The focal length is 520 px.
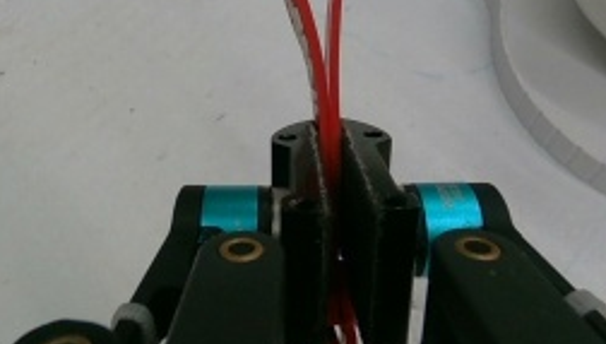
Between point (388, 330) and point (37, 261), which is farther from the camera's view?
point (37, 261)

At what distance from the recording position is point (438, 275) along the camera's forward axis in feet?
0.24

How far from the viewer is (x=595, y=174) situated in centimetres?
20.7

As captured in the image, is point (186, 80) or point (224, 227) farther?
point (186, 80)

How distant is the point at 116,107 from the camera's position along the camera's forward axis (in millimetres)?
245

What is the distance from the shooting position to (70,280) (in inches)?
8.10

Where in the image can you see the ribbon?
[311,3]

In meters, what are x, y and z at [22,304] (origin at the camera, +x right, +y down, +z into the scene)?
(-0.111, 0.053, 0.202)

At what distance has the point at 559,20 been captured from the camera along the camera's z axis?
0.23 metres

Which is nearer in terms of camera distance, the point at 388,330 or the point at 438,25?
the point at 388,330

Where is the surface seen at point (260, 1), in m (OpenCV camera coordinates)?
(-0.022, -0.090, 0.270)

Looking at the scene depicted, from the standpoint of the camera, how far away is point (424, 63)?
0.24 metres

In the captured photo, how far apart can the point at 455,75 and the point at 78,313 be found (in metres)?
0.19

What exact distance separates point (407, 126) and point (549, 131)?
0.06m

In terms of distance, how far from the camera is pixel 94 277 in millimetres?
205

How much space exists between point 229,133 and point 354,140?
140 mm

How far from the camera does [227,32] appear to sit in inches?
10.31

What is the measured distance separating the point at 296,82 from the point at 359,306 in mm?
168
